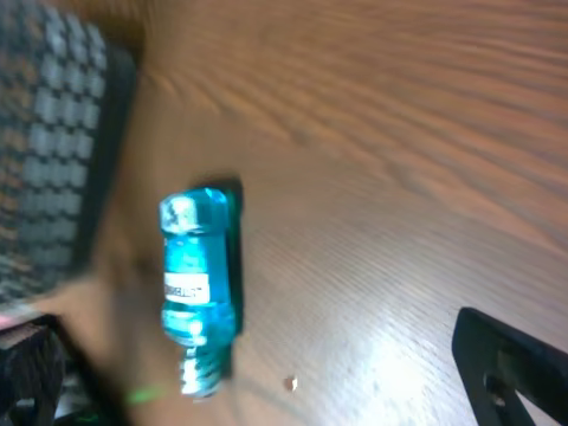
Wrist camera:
Q: Is the gripper going to be short of the teal bottle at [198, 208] even after moving 10 centimeters in the direction it points? (yes/no)
A: yes
Q: Tell me if the teal bottle is further right than the fingers. (yes/no)
A: no
